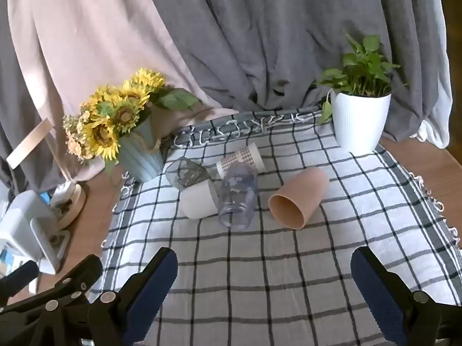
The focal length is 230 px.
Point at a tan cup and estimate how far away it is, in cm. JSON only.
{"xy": [298, 199], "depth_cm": 35.2}
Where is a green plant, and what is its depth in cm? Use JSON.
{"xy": [364, 75], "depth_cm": 41.6}
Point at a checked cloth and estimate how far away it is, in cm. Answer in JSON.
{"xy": [265, 306], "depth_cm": 30.1}
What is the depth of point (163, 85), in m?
0.52
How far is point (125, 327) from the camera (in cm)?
5.5
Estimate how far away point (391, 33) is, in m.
0.37
